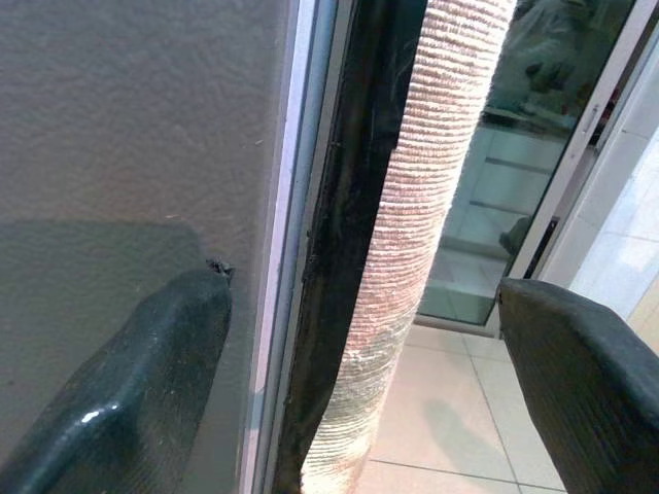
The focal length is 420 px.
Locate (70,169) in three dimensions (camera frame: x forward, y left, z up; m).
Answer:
(0.093, 0.060, 0.019)

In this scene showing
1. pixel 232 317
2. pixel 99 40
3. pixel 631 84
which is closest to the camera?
pixel 99 40

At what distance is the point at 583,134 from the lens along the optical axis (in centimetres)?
109.3

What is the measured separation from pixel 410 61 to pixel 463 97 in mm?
15

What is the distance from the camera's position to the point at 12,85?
3.28 inches

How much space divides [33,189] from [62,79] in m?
0.028

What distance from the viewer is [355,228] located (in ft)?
0.298

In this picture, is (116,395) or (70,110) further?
(70,110)

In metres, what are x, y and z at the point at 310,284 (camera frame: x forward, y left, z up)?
(0.100, 0.006, -0.008)

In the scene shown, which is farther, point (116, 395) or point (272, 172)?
point (272, 172)

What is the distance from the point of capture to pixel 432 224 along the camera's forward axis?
0.096 metres

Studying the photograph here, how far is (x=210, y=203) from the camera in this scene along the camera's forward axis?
97mm

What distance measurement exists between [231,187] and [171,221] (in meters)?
0.018

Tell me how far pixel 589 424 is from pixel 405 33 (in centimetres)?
7.2

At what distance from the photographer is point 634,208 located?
108.8 centimetres

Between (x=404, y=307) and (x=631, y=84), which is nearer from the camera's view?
(x=404, y=307)

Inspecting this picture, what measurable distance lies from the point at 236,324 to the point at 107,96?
0.205 ft

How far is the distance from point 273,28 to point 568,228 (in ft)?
4.457

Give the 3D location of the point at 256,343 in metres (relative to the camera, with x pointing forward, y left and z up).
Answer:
(0.117, 0.022, -0.026)

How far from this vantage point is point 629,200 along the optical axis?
1077 millimetres

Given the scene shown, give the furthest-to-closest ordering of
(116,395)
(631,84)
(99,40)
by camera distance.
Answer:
(631,84) > (99,40) > (116,395)

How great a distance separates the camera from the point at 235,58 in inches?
3.17

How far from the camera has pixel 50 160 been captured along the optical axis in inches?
3.61
